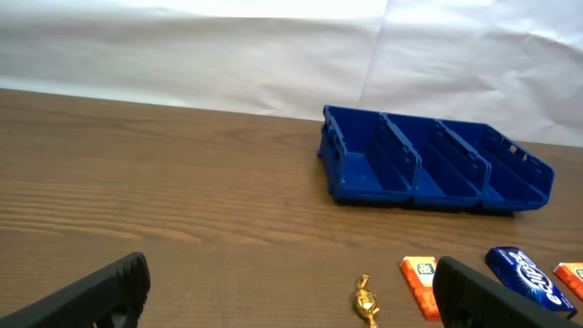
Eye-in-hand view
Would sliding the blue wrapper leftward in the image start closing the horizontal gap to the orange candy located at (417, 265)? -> yes
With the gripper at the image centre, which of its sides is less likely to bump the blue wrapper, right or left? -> left
